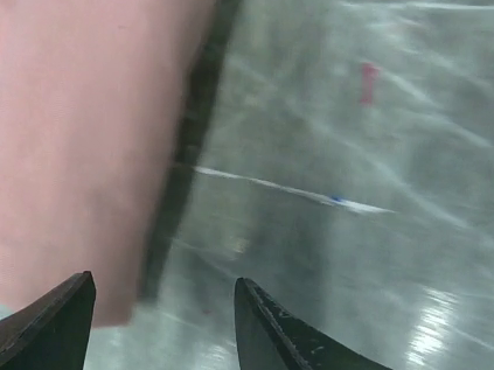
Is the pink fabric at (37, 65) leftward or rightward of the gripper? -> left
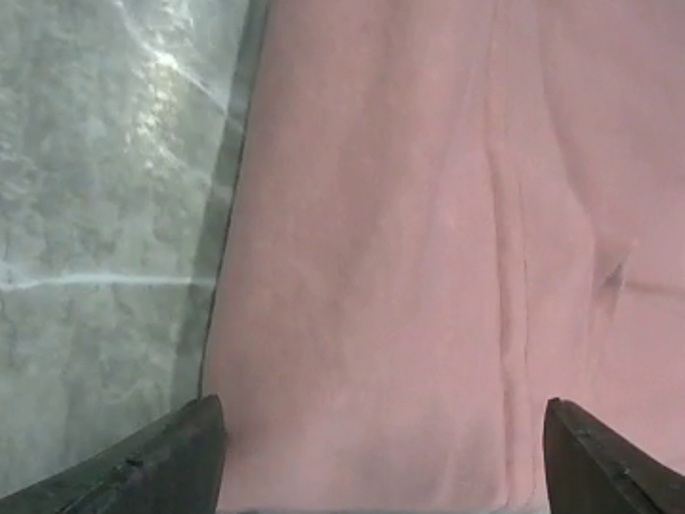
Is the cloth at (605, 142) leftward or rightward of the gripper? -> right
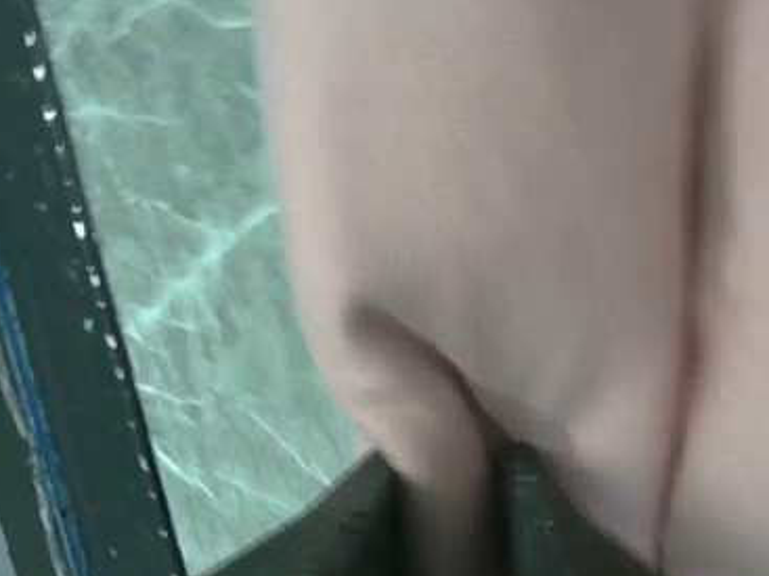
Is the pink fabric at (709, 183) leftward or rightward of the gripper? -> right
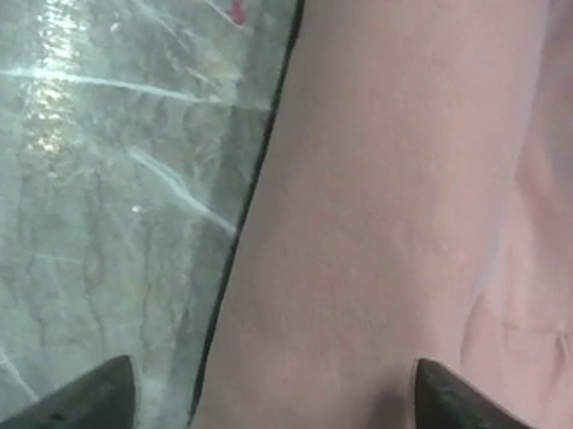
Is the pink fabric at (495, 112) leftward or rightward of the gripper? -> right
